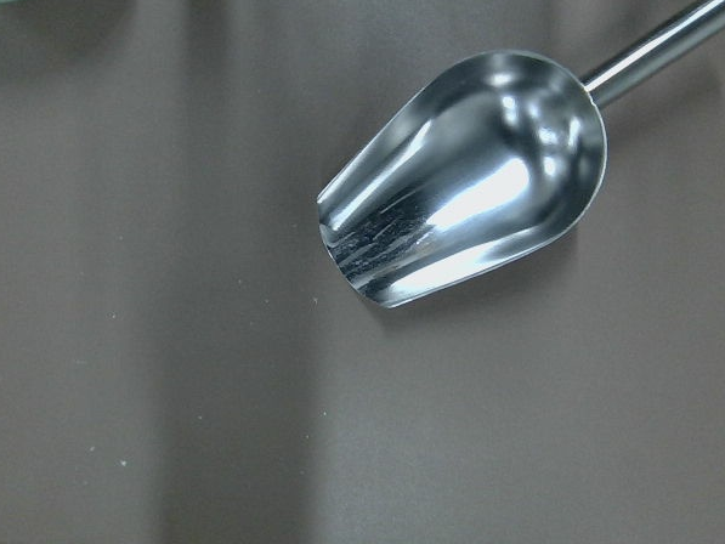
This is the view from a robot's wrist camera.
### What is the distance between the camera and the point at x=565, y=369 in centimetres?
It's about 30.7 cm away.

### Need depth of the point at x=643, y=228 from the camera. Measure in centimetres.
30.4 cm from the camera.

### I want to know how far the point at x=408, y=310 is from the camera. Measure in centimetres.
Depth: 30.9 cm.

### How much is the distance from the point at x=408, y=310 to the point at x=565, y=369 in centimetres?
Approximately 9.1 cm.

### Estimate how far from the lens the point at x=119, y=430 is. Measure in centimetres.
31.6 cm from the camera.

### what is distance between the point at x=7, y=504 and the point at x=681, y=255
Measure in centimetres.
It comes to 40.2 cm.

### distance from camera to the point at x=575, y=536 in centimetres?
Around 30.8 cm.

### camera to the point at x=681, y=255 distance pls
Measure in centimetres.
Maybe 30.4 cm.

